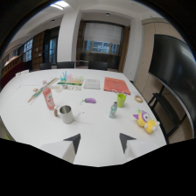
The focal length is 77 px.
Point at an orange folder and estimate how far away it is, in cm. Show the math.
Pixel: (116, 85)
Edge pixels: (104, 83), (128, 87)
Apparent size = √((128 − 104)² + (87 − 83)²) = 24 px
True size ≈ 29.2 cm
Depth = focal length × true size ÷ apparent size = 77 × 29.2 ÷ 24 = 93.7 cm
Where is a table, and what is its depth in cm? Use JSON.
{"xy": [101, 127], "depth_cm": 43.3}
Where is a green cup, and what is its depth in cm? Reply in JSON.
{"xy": [121, 100], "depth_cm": 54.8}
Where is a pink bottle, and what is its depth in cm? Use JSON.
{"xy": [48, 98], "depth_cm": 42.9}
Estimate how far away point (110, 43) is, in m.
3.822
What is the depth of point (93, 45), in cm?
393.7
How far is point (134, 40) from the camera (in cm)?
202.2
